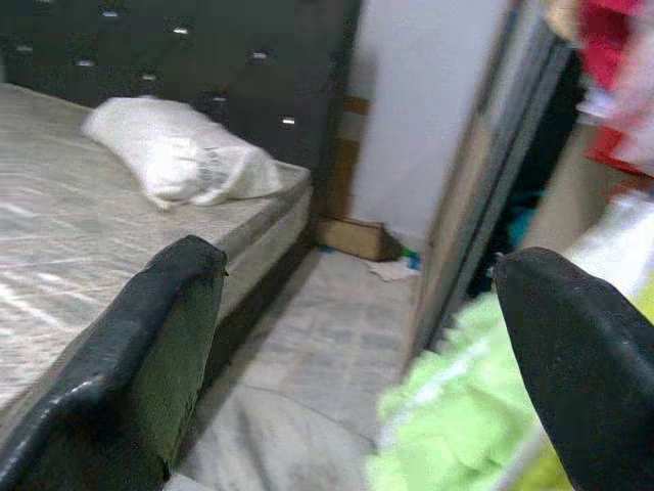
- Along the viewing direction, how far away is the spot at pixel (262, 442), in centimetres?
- roughly 93.5 cm
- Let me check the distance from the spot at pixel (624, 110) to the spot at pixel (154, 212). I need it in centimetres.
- roughly 88.1 cm
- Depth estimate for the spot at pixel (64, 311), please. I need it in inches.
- roughly 25.2 in
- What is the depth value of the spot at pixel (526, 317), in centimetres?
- roughly 8.9 cm
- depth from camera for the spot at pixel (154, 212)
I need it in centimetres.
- roughly 95.4 cm
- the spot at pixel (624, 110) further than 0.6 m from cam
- no
